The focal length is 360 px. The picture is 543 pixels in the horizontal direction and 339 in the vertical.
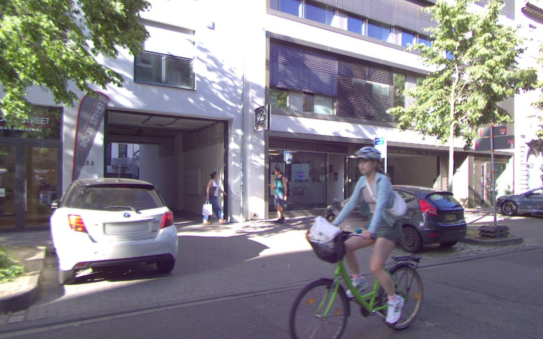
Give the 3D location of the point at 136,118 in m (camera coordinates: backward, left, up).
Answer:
(-14.08, 5.14, 1.88)

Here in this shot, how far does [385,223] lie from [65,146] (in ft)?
32.6

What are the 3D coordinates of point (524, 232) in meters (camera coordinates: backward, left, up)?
(-10.55, -7.42, -1.79)

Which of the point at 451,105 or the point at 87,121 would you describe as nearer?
the point at 87,121

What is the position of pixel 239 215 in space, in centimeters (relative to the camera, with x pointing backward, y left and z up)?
(-1287, 113, -158)

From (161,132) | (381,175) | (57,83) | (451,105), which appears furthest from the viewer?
(161,132)

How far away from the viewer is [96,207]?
5.30m

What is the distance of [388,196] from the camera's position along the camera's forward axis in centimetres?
363

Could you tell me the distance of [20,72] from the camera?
7.13m

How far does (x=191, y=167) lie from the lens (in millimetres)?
16673

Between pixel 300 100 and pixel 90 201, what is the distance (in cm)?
1059

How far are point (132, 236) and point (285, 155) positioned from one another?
12674 mm

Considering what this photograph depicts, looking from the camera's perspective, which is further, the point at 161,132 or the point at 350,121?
the point at 161,132

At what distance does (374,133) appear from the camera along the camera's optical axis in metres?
16.3

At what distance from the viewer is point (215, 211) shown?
12405 millimetres

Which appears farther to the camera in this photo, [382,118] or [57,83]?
[382,118]

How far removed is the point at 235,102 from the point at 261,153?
1.99 metres

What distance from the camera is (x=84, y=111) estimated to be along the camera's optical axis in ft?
34.5

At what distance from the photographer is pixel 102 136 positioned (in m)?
11.2

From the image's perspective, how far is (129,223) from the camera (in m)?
5.47

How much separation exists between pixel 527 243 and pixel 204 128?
11.7m

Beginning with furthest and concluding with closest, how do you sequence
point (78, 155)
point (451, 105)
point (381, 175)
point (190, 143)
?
point (190, 143), point (451, 105), point (78, 155), point (381, 175)

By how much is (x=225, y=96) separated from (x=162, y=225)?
782cm
